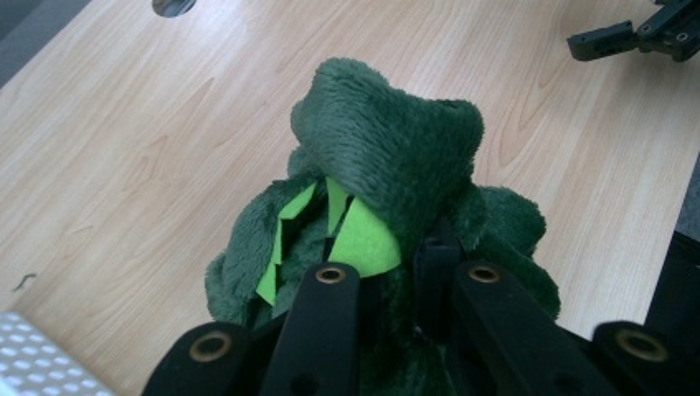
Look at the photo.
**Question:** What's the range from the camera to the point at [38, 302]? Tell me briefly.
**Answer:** Approximately 28.3 cm.

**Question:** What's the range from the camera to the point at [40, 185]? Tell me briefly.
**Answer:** Approximately 31.8 cm.

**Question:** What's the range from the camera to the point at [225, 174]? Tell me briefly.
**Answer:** Approximately 31.0 cm.

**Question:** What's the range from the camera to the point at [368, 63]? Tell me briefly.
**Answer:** Approximately 33.7 cm.

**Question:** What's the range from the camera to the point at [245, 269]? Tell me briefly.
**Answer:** Approximately 9.9 cm.

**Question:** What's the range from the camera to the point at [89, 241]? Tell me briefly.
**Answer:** Approximately 29.7 cm.

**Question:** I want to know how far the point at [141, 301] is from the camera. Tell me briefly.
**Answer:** I'd estimate 27.9 cm.

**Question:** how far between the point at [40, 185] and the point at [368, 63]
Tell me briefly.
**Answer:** Roughly 31.7 cm in a straight line.

